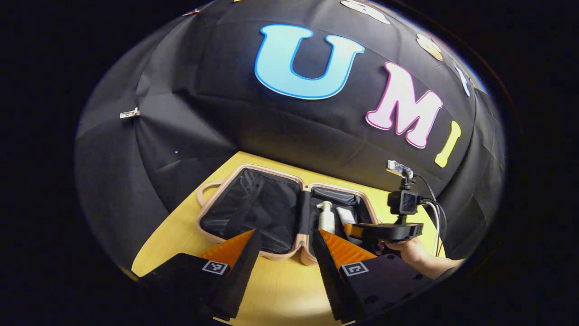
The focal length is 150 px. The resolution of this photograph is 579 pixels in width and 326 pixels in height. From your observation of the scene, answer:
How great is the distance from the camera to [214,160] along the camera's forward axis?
0.64 m

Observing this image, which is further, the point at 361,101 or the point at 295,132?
the point at 295,132

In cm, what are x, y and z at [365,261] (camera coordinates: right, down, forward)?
(4.7, 6.8, 6.5)

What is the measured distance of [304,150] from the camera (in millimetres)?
571

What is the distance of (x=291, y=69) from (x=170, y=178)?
68.8 cm

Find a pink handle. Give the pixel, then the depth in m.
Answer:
(206, 193), 0.388 m

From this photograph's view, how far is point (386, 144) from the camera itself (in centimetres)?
47.9

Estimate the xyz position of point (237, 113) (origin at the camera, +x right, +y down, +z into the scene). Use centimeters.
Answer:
(-19.2, -21.1, 46.0)

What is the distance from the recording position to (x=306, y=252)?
0.821ft

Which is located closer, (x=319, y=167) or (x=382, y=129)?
(x=382, y=129)

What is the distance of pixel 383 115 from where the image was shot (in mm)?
403

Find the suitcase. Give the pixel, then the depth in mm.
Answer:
(253, 213), 330 mm

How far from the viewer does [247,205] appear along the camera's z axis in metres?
0.35

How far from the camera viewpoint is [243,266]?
7.2 centimetres

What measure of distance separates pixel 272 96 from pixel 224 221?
16.01 inches

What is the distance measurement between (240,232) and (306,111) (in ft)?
1.37

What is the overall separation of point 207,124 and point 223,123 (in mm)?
74

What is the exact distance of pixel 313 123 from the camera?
463mm

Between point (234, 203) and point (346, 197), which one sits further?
point (346, 197)

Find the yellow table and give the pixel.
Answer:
[280, 289]
